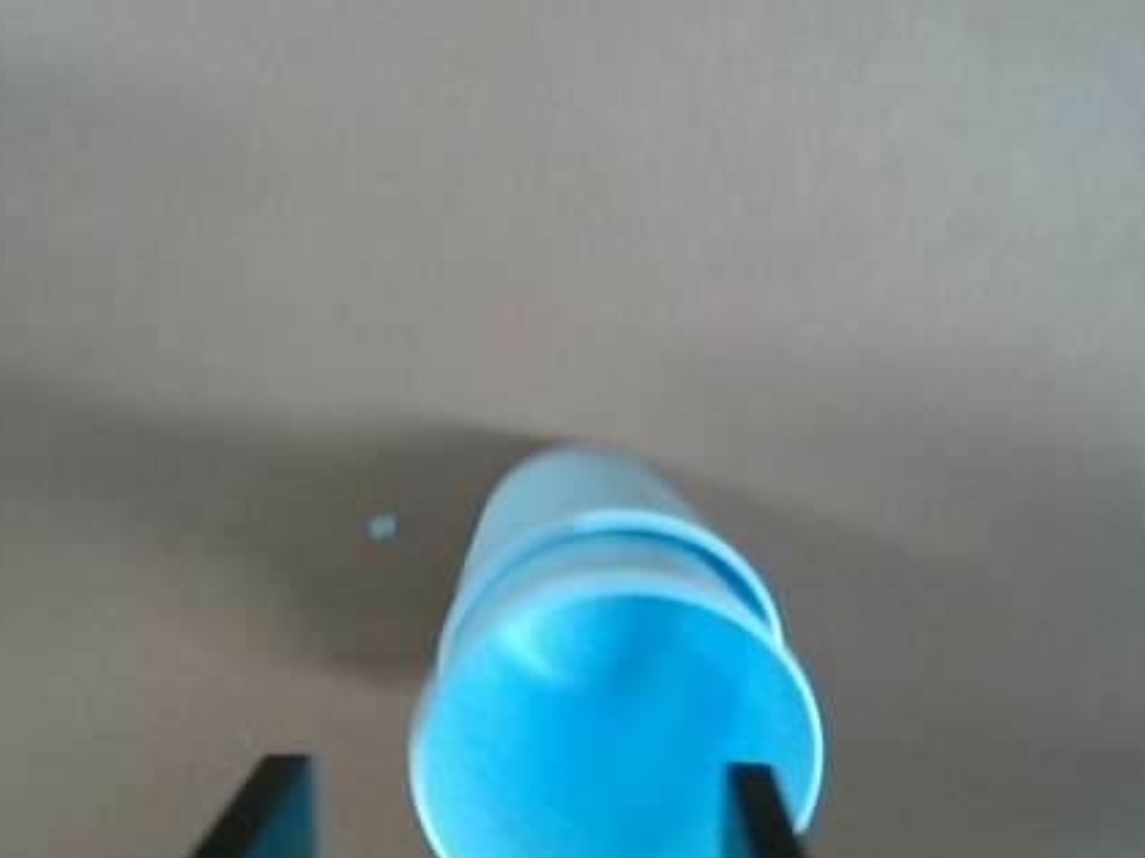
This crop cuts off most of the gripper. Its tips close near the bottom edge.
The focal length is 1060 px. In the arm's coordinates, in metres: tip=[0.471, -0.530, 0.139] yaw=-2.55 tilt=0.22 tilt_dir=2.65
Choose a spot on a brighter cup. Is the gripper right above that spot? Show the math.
Brighter cup: pixel (618, 665)
Spot straight below the gripper: (493, 528)
Offset right in the image ~ 0.034 m
Offset up in the image ~ -0.036 m
Image right, in the arm's axes = (cos(yaw), sin(yaw)) = (cos(-2.55), sin(-2.55)) = (-0.830, -0.558)
Image up, in the arm's axes = (-sin(yaw), cos(yaw)) = (0.558, -0.830)
Move = offset right * image right + offset up * image up = 0.034 * (-0.830, -0.558) + (-0.036) * (0.558, -0.830) = (-0.048, 0.011) m
New position = tip + move = (0.471, -0.530) + (-0.048, 0.011) = (0.423, -0.519) m
Distance to move = sqrt((-0.048)**2 + 0.011**2) = 0.049 m
Lined up (within 0.02 m)? 0.049 >= 0.02, so no
